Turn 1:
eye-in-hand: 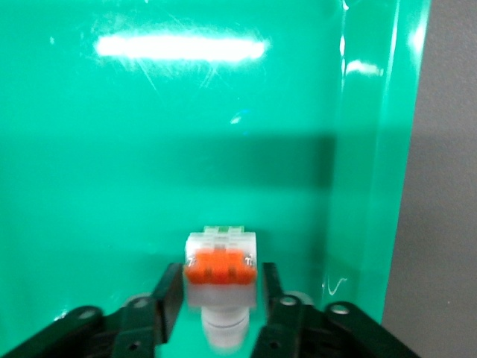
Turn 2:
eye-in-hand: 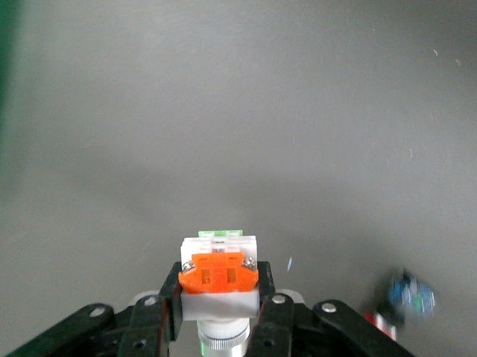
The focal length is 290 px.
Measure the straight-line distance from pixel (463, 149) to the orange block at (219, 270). about 28.8 cm
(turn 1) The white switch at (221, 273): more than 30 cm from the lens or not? no
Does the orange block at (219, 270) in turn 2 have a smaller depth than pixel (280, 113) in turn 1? yes
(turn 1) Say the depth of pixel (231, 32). about 14.4 cm
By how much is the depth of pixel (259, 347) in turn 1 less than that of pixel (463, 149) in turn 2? 20.1 cm
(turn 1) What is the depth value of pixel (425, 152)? about 15.7 cm
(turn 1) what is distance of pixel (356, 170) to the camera about 14.5 cm
